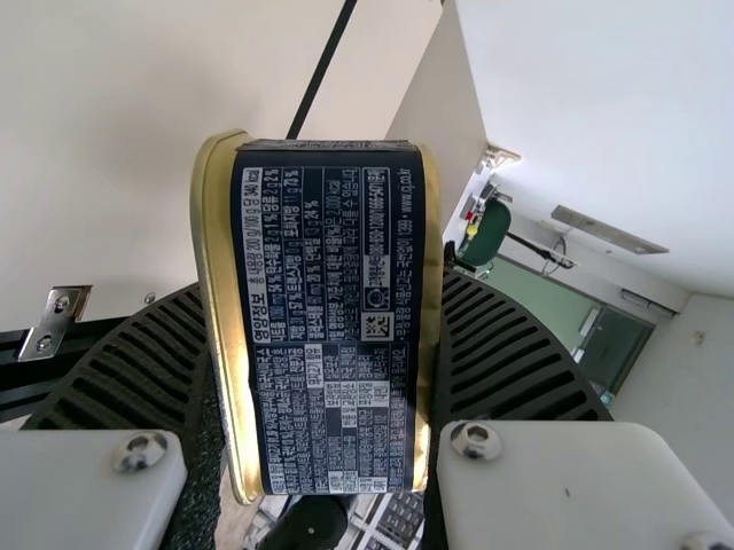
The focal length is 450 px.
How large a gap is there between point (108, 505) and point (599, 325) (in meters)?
5.566

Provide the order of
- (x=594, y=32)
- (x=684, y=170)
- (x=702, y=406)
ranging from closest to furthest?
(x=594, y=32)
(x=684, y=170)
(x=702, y=406)

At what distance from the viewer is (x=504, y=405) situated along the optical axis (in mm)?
82

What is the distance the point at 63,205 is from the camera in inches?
14.63

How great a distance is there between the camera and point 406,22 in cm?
75.4

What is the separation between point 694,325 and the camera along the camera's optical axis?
4.302 metres

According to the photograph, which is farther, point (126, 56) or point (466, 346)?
point (126, 56)

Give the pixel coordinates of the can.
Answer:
(327, 309)

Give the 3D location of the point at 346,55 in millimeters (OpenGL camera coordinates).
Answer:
(-29, 306, -641)

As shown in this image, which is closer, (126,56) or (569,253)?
(126,56)

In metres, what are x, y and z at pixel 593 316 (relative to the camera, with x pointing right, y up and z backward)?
(2.507, -0.541, -4.927)

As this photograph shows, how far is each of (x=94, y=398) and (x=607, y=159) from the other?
1813mm

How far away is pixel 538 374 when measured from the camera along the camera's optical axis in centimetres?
8.7

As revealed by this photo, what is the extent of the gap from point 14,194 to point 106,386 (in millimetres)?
339

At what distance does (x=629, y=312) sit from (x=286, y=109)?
507.3 cm

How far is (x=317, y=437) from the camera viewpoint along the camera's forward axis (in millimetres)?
105

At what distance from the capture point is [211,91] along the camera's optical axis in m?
0.453

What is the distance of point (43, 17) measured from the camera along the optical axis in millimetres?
296
